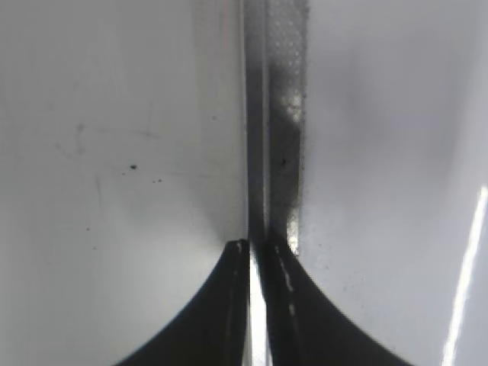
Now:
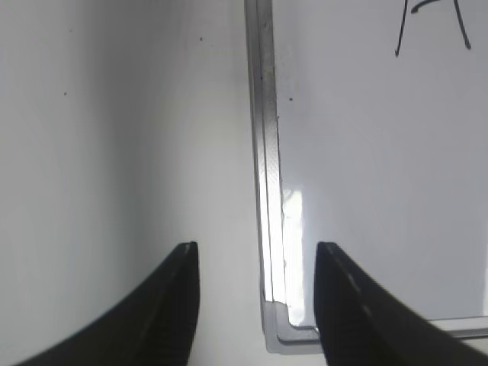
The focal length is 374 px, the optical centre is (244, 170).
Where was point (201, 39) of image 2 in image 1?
[134, 181]
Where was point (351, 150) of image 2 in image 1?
out of view
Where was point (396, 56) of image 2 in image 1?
out of view
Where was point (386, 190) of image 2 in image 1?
out of view
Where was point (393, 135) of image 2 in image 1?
out of view
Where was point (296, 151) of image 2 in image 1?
out of view
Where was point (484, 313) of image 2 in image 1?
out of view
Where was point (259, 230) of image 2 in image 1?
out of view
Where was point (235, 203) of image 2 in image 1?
out of view
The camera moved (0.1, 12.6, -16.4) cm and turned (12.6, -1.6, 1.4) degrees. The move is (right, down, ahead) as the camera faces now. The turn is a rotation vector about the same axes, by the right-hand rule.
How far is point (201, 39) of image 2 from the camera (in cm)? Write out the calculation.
Same point in image 1: (134, 181)
Lens distortion: small
With the camera's turn undone = (134, 181) rotated by (-12.6, 1.6, -1.4) degrees = (143, 267)
Parallax in y = 267 - 39 = 228 px
Pixels from centre = 267 - 170 = 97 px
Depth = (focal length * move down - pixels from centre * move ahead) / parallax = (374 * 12.6 - 97 * (-16.4)) / 228 = (4712.4 - (-1590.8)) / 228 = 6303.2 / 228 = 27.6 cm
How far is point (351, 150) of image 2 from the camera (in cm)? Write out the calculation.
Same point in image 1: out of view, so can't triangulate
Estimated depth ≈ 29.0 cm
